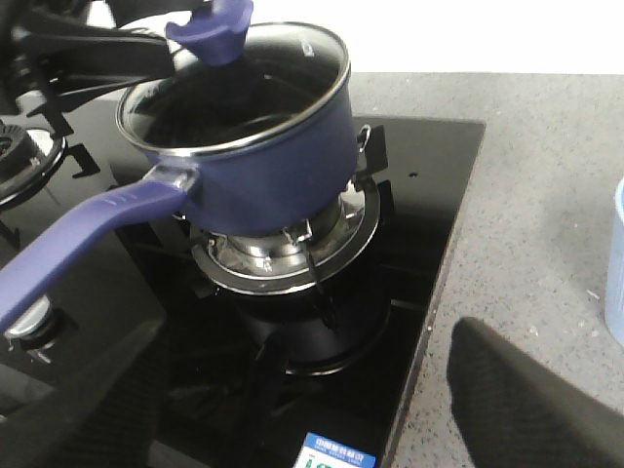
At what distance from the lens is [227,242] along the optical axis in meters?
0.411

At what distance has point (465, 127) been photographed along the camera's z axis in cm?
47.7

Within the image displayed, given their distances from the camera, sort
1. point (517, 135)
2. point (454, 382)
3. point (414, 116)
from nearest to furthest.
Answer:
point (454, 382) → point (517, 135) → point (414, 116)

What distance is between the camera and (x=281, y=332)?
359 millimetres

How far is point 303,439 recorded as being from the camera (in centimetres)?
30.1

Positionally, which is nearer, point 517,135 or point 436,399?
point 436,399

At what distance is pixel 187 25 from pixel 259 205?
123 mm

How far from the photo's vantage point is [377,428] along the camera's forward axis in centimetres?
29.6

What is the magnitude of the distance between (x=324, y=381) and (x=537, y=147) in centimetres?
29.2

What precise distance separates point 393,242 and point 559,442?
0.323 meters

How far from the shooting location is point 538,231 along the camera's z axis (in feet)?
1.241

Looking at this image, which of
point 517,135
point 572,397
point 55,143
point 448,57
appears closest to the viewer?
point 572,397

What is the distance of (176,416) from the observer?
0.330 m

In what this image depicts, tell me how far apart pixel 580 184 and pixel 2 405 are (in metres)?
0.495

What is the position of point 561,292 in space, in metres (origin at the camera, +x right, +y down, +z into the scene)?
(0.172, 0.048, 0.337)

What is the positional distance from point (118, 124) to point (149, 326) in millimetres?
252

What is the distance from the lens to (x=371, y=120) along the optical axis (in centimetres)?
52.4

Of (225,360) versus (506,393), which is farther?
(225,360)

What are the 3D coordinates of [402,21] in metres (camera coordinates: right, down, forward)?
(0.098, -0.230, 0.547)

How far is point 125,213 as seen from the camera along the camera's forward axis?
0.265 meters

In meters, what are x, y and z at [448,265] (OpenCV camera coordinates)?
(0.104, 0.033, 0.373)

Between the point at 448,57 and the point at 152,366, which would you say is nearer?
the point at 152,366

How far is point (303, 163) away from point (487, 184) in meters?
0.193
